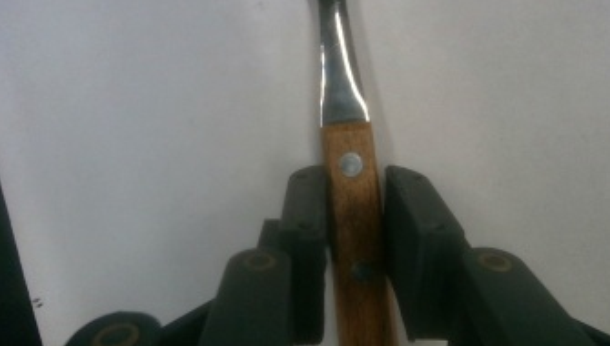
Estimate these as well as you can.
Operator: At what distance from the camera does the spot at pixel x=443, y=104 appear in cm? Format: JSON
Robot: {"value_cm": 10.9}
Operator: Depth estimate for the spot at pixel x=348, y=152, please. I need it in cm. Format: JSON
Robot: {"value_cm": 8.6}
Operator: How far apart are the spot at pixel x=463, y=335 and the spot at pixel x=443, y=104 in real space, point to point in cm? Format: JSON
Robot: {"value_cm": 6.6}
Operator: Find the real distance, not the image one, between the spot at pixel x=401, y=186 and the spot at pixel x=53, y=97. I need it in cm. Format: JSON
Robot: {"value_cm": 10.2}
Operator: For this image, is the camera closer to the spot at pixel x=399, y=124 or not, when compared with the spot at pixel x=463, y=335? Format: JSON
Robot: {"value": false}
